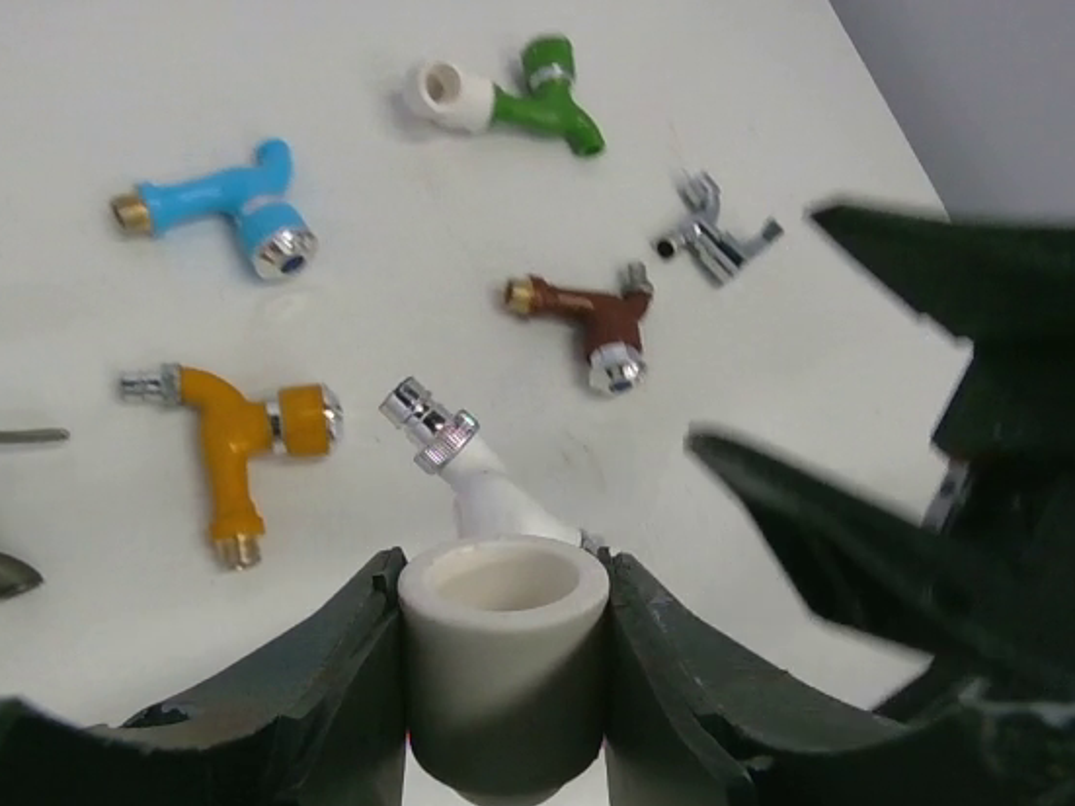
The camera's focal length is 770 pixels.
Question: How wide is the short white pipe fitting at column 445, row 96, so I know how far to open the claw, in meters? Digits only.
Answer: 0.035

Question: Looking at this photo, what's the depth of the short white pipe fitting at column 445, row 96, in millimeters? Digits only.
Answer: 490

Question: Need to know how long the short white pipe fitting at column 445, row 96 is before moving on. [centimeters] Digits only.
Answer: 5.9

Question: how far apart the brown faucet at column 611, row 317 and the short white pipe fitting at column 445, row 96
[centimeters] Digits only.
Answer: 17.8

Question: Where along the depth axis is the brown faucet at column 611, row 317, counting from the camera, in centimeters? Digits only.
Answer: 49.2

